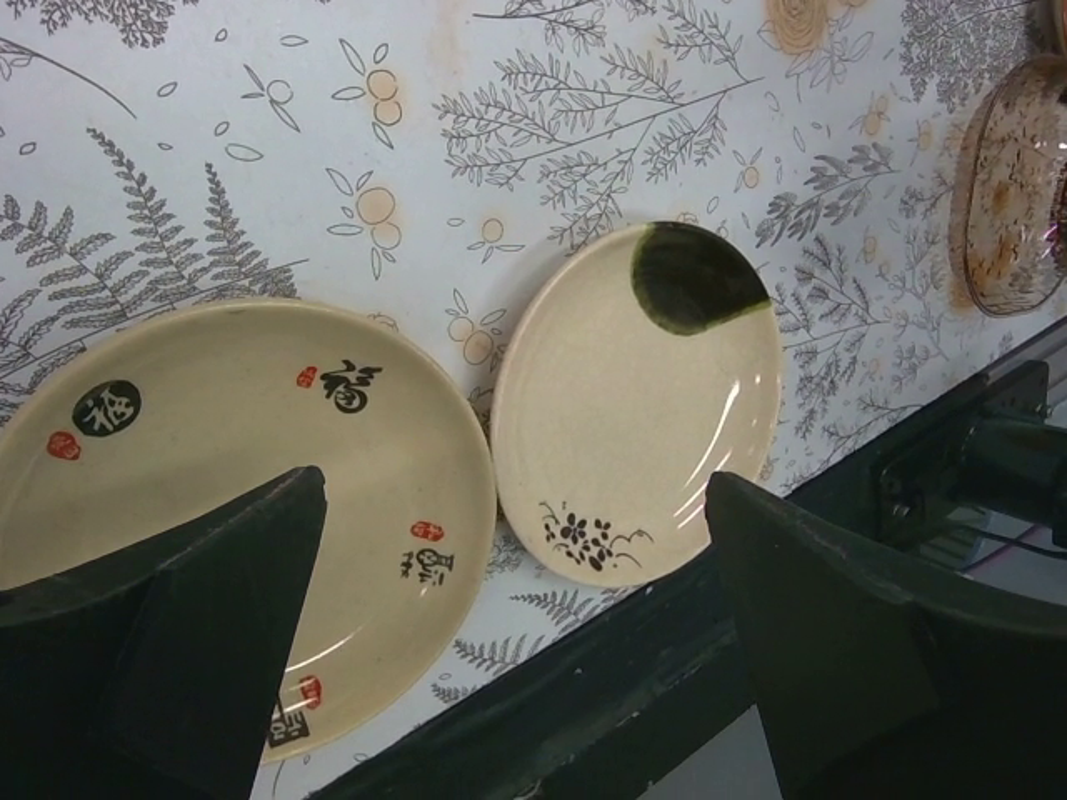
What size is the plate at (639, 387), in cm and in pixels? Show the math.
Real span ≈ 14.8 cm
Edge pixels: (554, 568), (719, 237)
Apparent span = √((719 - 554)² + (568 - 237)²) = 370 px
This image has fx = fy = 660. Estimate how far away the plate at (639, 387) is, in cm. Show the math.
Distance from the camera = focal length · real span / apparent span = 660 · 14.8 / 370 = 26.4 cm
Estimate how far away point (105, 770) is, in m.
0.075
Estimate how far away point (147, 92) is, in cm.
17.3
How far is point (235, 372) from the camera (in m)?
0.194
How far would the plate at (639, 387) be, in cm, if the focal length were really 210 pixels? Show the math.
Distance from the camera = focal length · real span / apparent span = 210 · 14.8 / 370 = 8.4 cm
